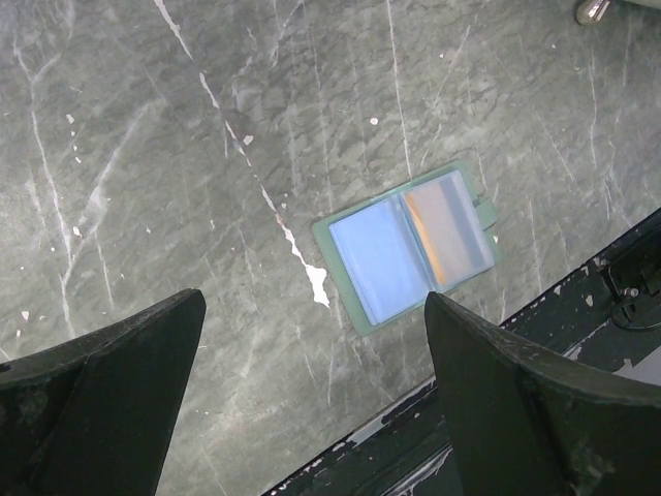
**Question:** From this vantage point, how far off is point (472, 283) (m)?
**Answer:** 0.378

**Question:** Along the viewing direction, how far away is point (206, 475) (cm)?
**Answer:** 31.0

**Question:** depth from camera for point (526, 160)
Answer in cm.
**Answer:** 39.9

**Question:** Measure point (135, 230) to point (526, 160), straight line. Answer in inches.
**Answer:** 14.3

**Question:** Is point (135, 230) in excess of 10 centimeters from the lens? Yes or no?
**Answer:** yes

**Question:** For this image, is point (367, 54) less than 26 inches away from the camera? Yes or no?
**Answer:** yes

